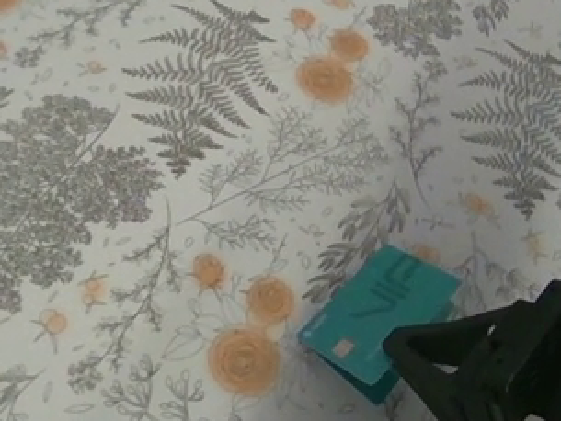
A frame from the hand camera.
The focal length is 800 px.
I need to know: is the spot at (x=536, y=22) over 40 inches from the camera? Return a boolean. false
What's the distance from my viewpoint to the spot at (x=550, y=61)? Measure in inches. 24.5
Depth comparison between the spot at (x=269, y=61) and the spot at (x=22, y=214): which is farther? spot at (x=269, y=61)
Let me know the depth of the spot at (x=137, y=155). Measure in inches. 19.3
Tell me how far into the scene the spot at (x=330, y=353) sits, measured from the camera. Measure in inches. 17.7
